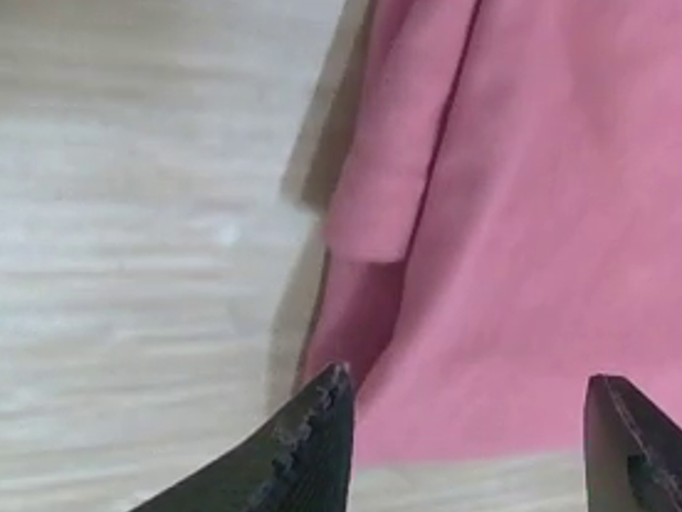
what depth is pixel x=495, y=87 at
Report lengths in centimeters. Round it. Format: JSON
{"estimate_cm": 20}
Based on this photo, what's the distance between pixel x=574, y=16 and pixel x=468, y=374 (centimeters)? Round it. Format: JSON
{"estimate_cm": 9}
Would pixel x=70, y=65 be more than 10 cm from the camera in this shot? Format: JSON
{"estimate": true}
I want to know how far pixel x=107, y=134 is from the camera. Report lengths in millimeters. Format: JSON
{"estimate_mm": 197}
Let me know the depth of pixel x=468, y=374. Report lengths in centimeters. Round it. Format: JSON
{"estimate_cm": 24}
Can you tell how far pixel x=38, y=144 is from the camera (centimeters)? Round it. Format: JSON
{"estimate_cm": 19}
